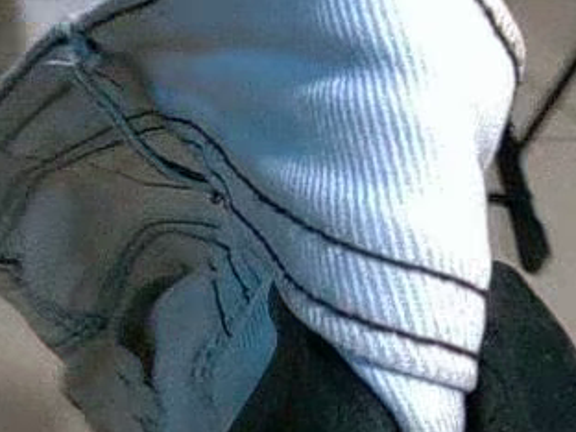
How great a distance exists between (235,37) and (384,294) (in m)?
0.036

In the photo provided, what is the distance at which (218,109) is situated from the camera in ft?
0.287

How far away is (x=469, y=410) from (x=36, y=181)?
15.8 cm

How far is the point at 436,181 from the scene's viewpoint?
2.51 inches

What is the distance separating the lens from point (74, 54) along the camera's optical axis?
0.124m

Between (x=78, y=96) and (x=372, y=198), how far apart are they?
0.299 ft

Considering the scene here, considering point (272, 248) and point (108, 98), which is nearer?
point (272, 248)

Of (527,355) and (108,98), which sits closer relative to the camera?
(527,355)

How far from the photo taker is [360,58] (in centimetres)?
6.6

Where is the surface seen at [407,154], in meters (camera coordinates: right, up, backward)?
(0.010, 0.005, -0.064)

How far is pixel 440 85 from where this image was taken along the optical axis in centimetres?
6.6

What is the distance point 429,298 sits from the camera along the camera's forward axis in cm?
6.2

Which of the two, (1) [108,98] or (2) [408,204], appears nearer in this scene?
(2) [408,204]

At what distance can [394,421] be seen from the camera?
62mm

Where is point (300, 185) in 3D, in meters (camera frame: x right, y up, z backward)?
(0.001, 0.003, -0.070)

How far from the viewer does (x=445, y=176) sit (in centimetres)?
6.4

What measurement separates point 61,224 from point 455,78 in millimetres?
161

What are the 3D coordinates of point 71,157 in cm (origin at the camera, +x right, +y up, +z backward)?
(-5.0, 1.3, -17.7)

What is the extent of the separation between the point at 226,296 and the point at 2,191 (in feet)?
0.385

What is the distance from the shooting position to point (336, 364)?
0.207 ft
